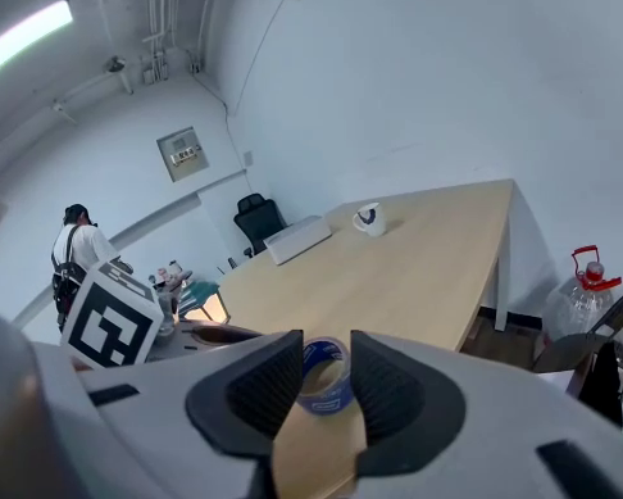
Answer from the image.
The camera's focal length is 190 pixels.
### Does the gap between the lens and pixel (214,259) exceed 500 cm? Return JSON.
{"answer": false}

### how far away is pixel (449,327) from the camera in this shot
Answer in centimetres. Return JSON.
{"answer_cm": 21.7}

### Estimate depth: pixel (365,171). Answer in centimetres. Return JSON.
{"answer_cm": 99.9}

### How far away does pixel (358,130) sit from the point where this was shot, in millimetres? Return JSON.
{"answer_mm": 881}

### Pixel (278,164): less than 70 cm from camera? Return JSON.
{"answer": false}

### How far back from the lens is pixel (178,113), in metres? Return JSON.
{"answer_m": 1.778}

